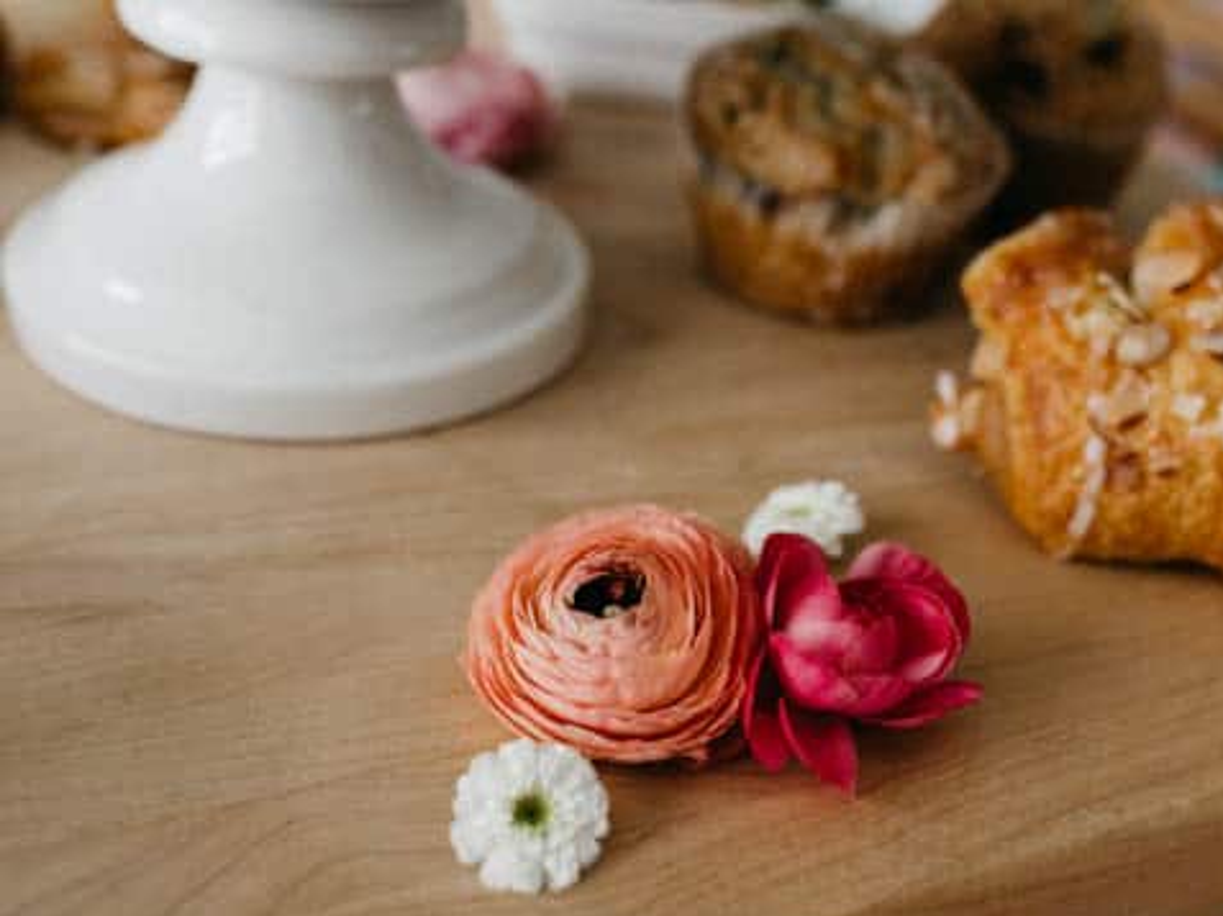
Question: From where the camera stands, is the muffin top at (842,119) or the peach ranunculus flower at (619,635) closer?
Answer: peach ranunculus flower

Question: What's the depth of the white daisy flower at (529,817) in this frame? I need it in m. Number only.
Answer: 0.366

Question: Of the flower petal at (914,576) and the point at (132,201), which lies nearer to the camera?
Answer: flower petal at (914,576)

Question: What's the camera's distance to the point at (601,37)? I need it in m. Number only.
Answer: 0.609

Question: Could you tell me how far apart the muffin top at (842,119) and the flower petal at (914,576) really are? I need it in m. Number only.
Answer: 0.130

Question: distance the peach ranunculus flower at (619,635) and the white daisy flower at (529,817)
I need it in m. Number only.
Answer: 0.031

